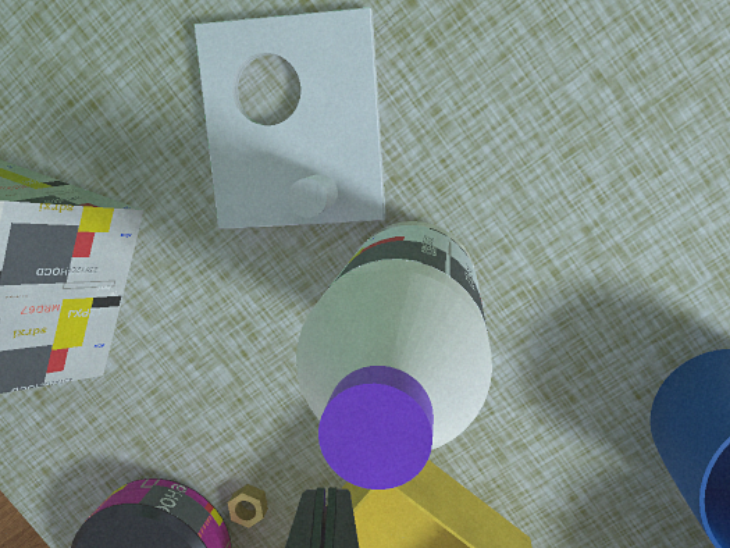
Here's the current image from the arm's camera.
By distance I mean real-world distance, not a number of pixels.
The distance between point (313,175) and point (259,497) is 0.187 meters.
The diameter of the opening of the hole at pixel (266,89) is 0.035 meters.
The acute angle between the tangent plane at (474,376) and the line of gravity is 31°.
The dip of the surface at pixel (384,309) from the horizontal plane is 59°.
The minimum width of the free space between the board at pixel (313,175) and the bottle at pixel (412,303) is 0.004 meters.
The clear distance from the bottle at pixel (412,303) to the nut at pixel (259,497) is 0.118 meters.
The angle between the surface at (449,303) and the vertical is 31°.
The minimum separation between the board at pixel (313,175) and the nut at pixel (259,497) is 0.151 meters.
